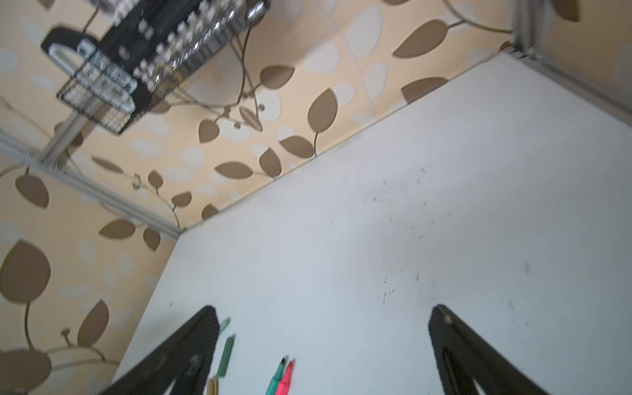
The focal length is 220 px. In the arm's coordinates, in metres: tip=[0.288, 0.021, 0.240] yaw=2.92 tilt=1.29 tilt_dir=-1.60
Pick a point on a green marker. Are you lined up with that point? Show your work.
Green marker: at (275, 380)
Where the gripper would land if lowered straight down: (444, 383)
Error right in the picture ≈ -0.234 m
Error up in the picture ≈ 0.014 m
Picture right, in the arm's axes = (cos(yaw), sin(yaw)) = (cos(2.92), sin(2.92)) = (-0.976, 0.220)
Picture up, in the arm's axes = (-sin(yaw), cos(yaw)) = (-0.220, -0.976)
Move = error right × picture right + error up × picture up = -0.234 × (-0.976, 0.220) + 0.014 × (-0.220, -0.976) = (0.225, -0.065) m
Goal = tip + move = (0.288, 0.021) + (0.225, -0.065) = (0.513, -0.044) m
Length of the move = √(0.225² + (-0.065)²) = 0.234 m
Lined up (within 0.02 m)? 0.234 ≥ 0.02, so no
